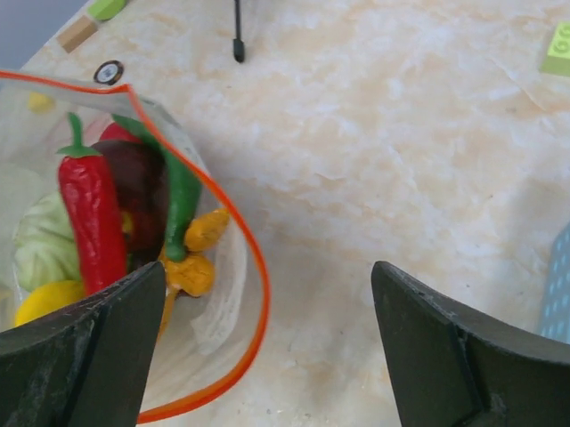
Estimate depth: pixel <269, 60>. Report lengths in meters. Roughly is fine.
0.40 meters.
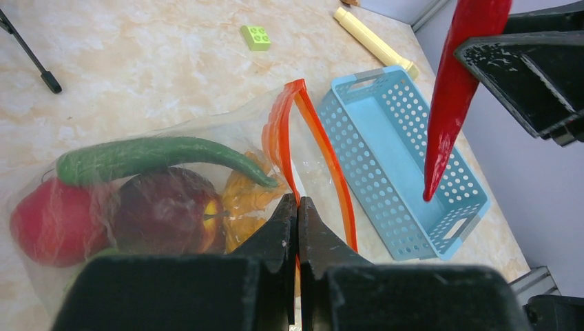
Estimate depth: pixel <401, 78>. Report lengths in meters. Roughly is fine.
0.55 meters.
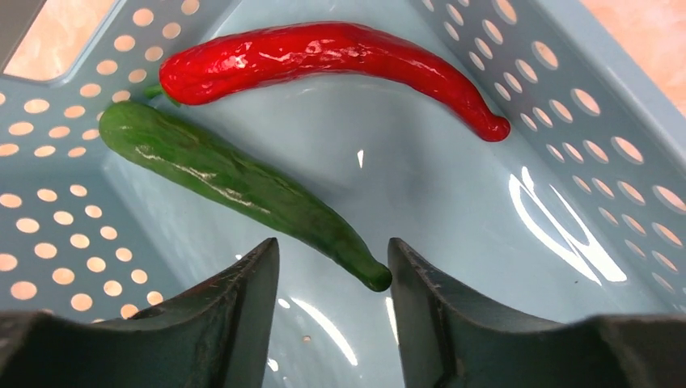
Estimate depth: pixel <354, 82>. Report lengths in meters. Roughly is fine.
0.16 meters.
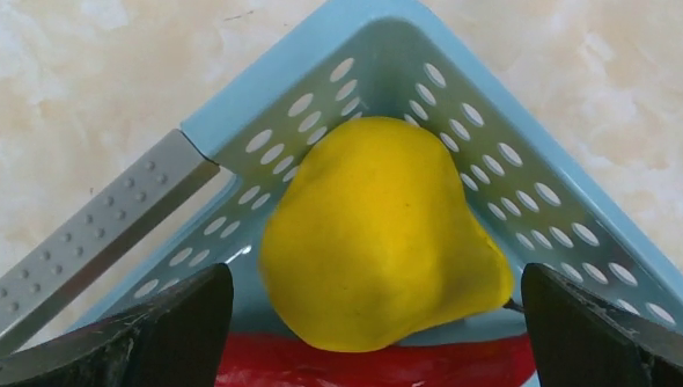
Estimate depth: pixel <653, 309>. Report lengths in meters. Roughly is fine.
0.13 meters.
